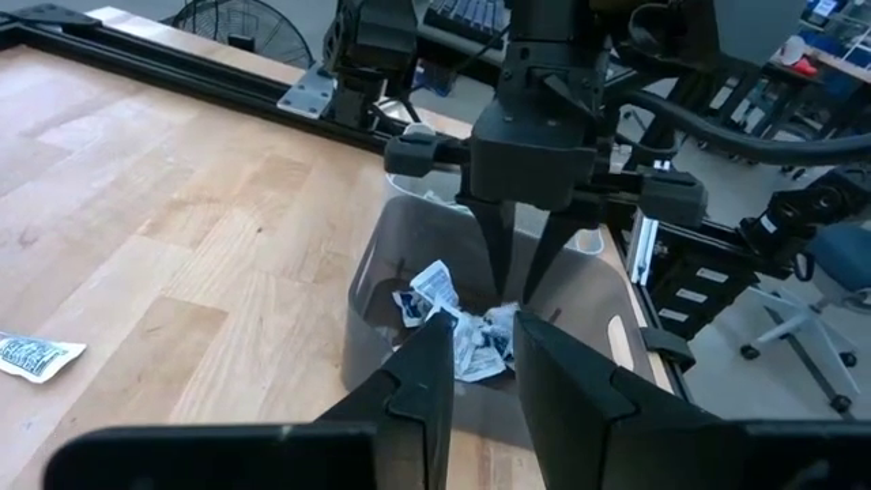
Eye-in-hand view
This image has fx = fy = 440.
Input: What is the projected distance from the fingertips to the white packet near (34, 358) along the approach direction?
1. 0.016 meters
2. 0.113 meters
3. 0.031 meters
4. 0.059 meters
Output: 2.
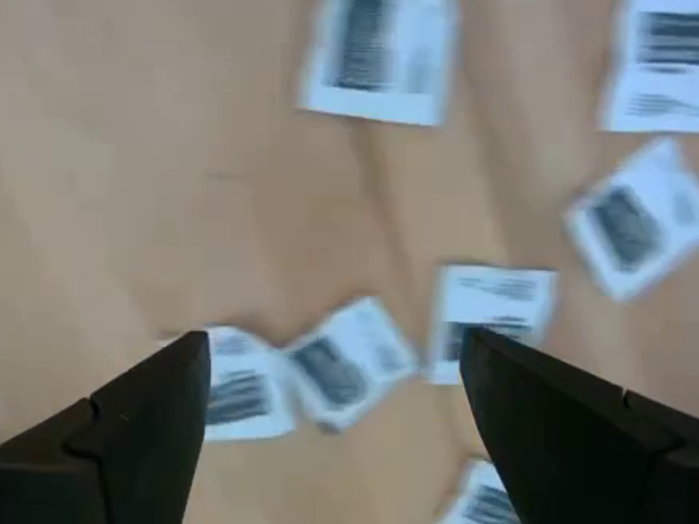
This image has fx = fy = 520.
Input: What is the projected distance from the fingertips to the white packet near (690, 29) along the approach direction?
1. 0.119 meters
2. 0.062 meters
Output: 1.
